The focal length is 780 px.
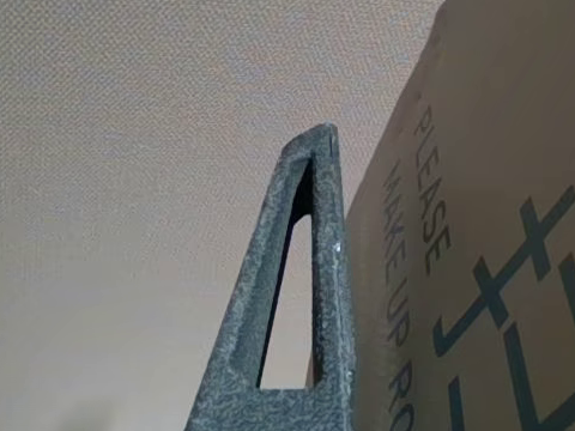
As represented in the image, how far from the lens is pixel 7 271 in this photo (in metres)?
0.292

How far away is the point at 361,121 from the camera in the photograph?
265 mm

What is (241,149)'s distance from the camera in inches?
10.33

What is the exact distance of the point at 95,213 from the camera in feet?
0.900

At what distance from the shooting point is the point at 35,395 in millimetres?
393

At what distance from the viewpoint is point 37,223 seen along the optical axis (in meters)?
0.272

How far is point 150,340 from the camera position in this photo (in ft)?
1.222

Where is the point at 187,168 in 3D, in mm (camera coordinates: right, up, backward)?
(-33, 16, -264)

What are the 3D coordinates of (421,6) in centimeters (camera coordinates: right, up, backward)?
(3.9, 6.1, -22.4)

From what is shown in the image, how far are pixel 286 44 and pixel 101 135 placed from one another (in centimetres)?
6.4

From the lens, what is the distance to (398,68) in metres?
0.245

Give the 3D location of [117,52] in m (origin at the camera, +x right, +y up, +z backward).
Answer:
(-0.046, 0.045, -0.213)

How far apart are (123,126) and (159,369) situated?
0.198 metres

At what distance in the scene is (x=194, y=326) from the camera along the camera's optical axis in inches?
14.63
